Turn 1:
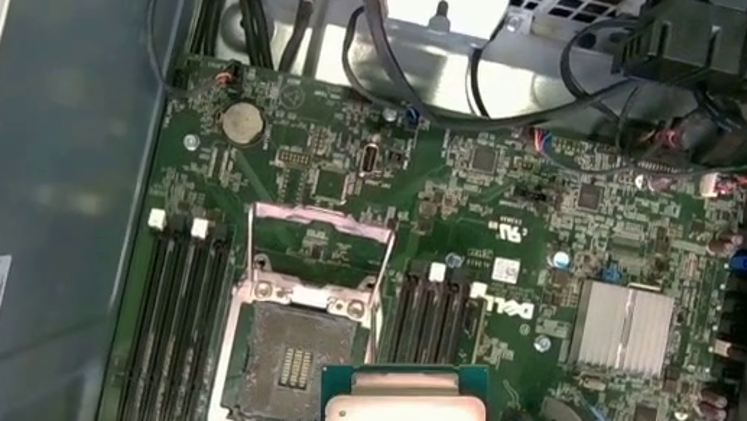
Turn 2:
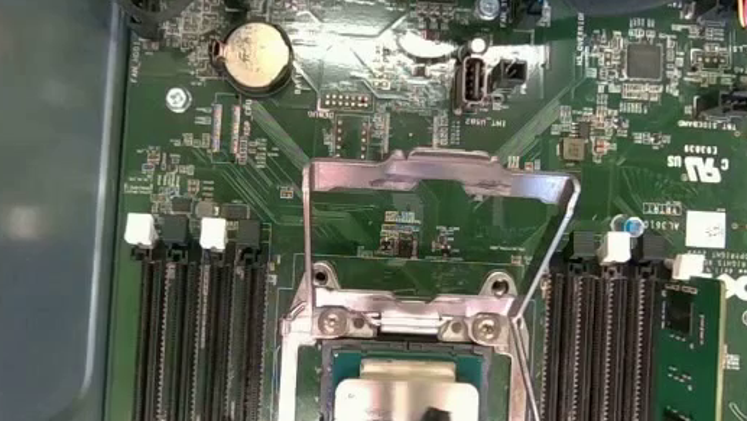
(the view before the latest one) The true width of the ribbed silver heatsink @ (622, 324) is 1.8 inches.
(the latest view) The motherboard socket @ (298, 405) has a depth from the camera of 6.9 inches.
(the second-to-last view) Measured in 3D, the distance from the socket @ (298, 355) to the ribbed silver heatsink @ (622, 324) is 6.4 inches.
